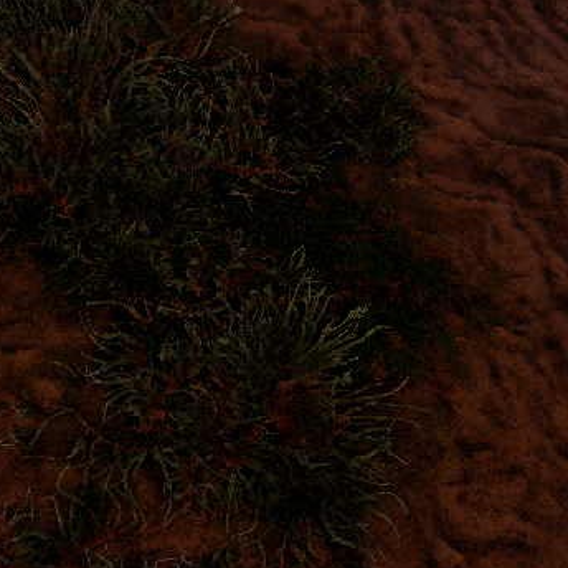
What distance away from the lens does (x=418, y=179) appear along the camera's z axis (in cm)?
230

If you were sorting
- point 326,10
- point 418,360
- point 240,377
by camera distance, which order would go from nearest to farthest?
point 240,377 → point 418,360 → point 326,10

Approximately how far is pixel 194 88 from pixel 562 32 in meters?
2.34

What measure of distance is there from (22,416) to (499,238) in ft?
6.18

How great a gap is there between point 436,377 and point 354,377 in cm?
30

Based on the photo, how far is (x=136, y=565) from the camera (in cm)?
140

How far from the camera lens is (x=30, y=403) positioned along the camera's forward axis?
4.97 ft

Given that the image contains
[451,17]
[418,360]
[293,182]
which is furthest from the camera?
[451,17]

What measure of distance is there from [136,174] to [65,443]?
0.97 metres

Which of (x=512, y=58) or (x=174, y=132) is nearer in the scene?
(x=174, y=132)

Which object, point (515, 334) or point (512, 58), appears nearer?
point (515, 334)

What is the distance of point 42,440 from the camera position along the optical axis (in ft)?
4.84

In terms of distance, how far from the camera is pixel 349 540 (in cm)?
145

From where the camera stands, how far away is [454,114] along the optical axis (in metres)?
2.62

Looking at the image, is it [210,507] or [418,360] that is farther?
[418,360]

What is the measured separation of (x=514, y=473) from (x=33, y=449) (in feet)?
4.74

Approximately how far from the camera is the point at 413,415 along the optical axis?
1748 mm

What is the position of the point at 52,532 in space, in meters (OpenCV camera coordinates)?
(-0.61, 0.65, 1.38)

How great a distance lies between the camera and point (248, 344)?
1664 millimetres

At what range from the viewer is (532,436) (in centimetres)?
179

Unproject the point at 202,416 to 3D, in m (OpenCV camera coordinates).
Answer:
(-0.25, 0.39, 1.58)

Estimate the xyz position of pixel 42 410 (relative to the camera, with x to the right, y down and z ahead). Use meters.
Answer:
(-0.71, 0.37, 1.52)

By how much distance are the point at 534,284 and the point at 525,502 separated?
0.82 metres
